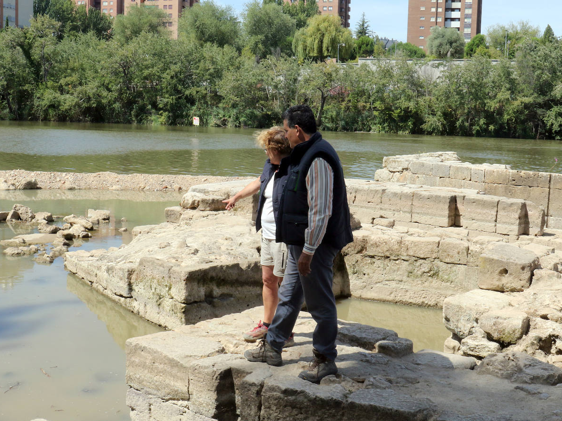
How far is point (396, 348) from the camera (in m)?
4.496
